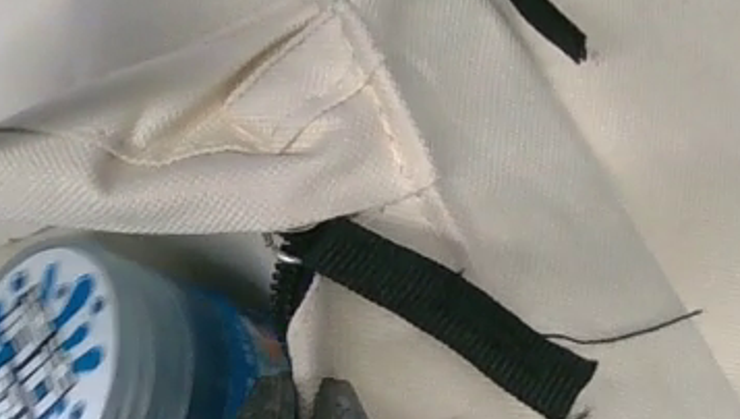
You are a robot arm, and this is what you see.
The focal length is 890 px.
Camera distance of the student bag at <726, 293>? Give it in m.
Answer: 0.175
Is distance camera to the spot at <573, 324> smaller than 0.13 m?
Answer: no
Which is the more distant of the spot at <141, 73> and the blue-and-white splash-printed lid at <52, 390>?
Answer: blue-and-white splash-printed lid at <52, 390>
